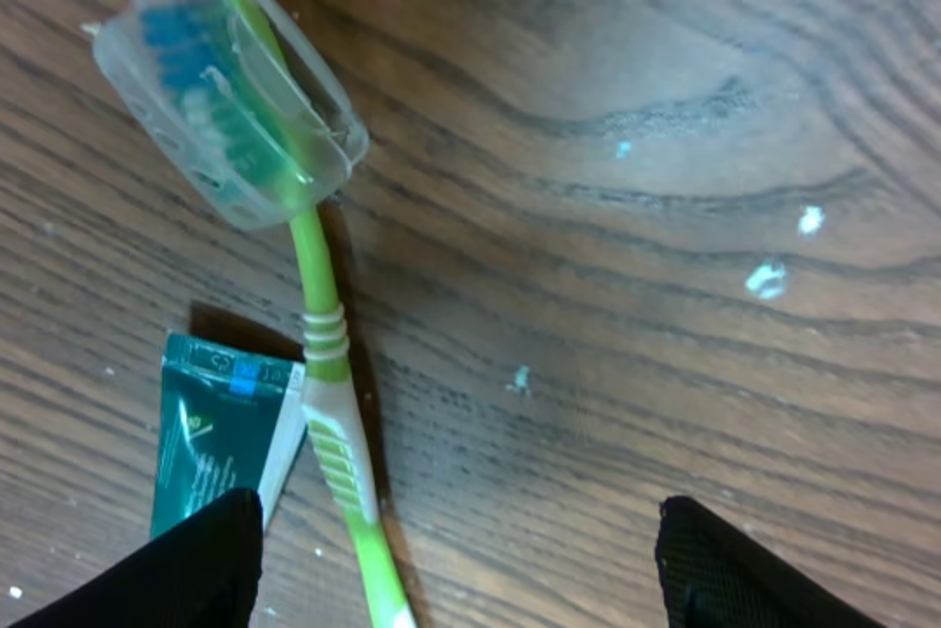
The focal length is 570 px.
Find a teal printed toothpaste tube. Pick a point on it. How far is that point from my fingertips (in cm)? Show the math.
Where the fingertips would meet: pixel (460, 516), depth ≈ 9.5 cm
Teal printed toothpaste tube: pixel (232, 421), depth ≈ 12.4 cm
Forward = object depth − fingertip depth = 12.4 − 9.5 = 2.9 cm
Right of the fingertips ≈ -5.0 cm
Down from the fingertips ≈ -1.1 cm
Straight-line distance = √(forward² + right² + down²) = √(2.9² + (-5.0)² + (-1.1)²) = 5.9 cm
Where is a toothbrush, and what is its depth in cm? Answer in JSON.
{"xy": [182, 27], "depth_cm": 8.4}
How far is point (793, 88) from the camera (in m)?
0.10
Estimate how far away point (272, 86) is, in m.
0.09
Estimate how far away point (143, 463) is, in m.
0.14
